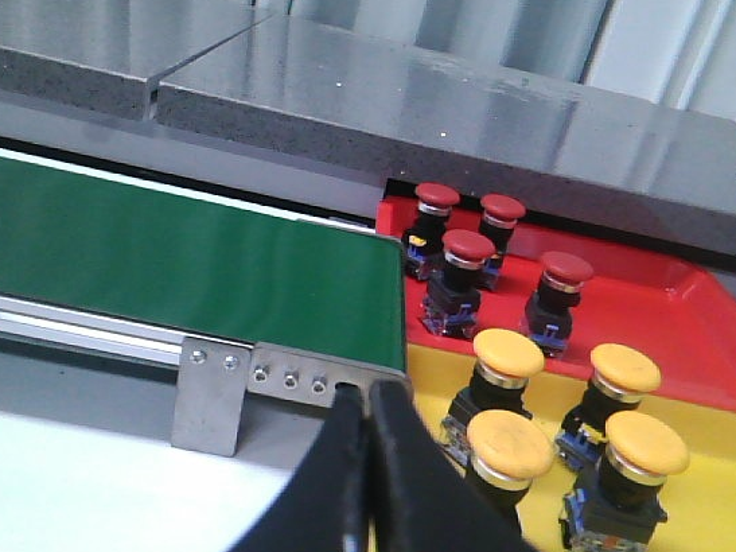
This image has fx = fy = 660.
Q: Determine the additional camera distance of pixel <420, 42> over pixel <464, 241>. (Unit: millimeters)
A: 736 millimeters, approximately.
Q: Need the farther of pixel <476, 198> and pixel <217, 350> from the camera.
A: Pixel <476, 198> is deeper.
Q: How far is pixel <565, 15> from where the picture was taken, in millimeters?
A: 1171 millimeters, roughly.
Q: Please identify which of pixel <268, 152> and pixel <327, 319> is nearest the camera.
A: Pixel <327, 319> sits closer.
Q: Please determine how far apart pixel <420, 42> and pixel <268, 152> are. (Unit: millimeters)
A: It's about 687 millimeters.
